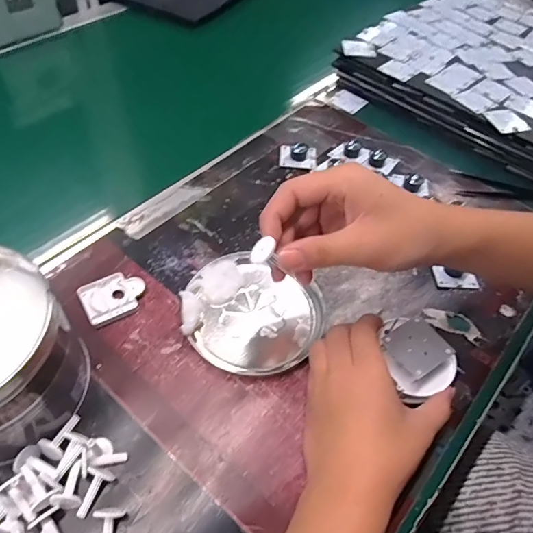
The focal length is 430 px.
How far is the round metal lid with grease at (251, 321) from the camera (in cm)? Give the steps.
Opposite edges: (182, 313), (324, 313)
Physical size ≈ 13.0 cm
Size in the image = 324 - 182 = 142 px
Distance = focal length · physical size / size in the image = 430 · 13.0 / 142 = 39.4 cm
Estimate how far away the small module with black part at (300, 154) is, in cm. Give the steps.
Opposite edges: (278, 156), (316, 156)
Physical size ≈ 4.7 cm
Size in the image = 316 - 278 = 38 px
Distance = focal length · physical size / size in the image = 430 · 4.7 / 38 = 53.2 cm
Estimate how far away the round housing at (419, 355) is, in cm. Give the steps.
Opposite edges: (417, 318), (418, 403)
Physical size ≈ 6.9 cm
Size in the image = √((418 - 417)² + (403 - 318)²) = 85 px
Distance = focal length · physical size / size in the image = 430 · 6.9 / 85 = 34.9 cm
